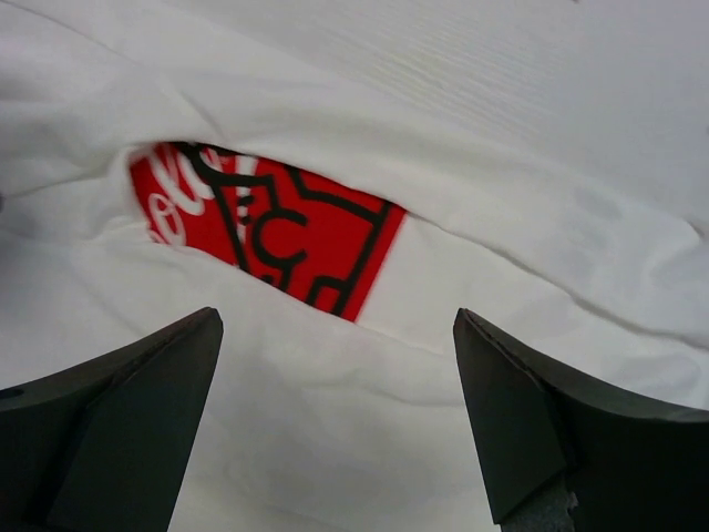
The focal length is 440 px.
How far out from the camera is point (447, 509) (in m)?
0.262

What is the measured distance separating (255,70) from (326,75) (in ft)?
0.154

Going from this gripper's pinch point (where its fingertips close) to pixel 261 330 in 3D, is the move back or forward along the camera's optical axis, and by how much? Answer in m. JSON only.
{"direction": "forward", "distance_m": 0.120}

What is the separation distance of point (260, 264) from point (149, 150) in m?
0.103

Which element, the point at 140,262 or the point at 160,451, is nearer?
the point at 160,451

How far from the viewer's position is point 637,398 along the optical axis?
0.078m

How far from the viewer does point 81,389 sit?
0.078 metres

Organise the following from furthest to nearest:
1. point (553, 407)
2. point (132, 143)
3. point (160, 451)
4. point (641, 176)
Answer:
1. point (641, 176)
2. point (132, 143)
3. point (160, 451)
4. point (553, 407)

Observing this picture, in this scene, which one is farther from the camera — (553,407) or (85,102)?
(85,102)

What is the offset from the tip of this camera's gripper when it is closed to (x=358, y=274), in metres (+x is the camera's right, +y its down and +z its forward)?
(0.009, -0.016, 0.126)

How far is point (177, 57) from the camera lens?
287mm

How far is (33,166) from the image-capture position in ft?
0.919

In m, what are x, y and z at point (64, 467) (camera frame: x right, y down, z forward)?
(-0.047, 0.032, 0.070)

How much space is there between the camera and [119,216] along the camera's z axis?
0.907 feet

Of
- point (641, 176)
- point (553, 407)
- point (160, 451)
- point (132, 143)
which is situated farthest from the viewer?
point (641, 176)

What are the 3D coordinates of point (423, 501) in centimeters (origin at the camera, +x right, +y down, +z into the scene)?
(4.2, 13.9, 26.2)

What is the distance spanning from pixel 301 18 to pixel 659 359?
0.323 meters

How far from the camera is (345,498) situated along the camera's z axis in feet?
0.859

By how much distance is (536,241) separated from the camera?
0.276 metres

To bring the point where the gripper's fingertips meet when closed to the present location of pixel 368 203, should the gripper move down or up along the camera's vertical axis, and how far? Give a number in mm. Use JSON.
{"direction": "up", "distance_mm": 61}

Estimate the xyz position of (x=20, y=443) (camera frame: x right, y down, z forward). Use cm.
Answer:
(-4.7, 2.4, 6.1)

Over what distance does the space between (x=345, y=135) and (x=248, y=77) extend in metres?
0.075

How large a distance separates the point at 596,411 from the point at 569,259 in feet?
0.767

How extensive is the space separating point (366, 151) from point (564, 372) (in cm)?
21.6

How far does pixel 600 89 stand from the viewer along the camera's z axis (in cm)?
28.7

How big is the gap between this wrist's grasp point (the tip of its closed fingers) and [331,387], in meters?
0.130

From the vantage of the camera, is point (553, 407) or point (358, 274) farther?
point (358, 274)
